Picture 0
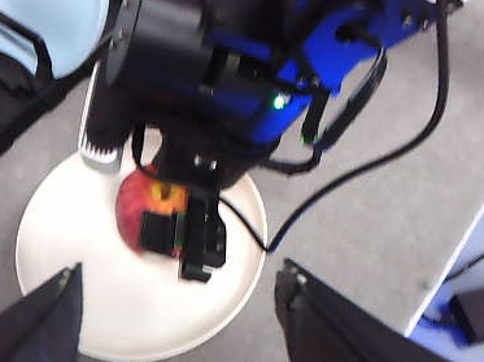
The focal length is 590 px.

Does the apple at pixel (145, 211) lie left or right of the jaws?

left

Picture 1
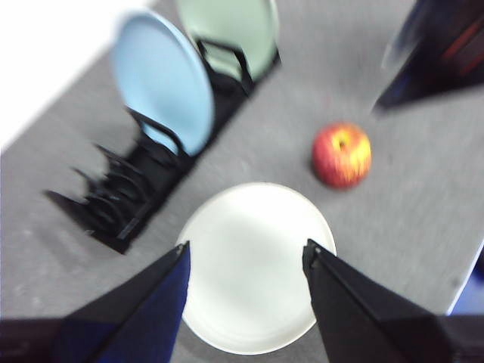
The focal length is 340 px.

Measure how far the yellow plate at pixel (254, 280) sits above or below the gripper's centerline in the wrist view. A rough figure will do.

down: 7 in

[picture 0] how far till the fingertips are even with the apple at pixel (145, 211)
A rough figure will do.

11 in

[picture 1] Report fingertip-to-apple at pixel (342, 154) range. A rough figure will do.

12 in

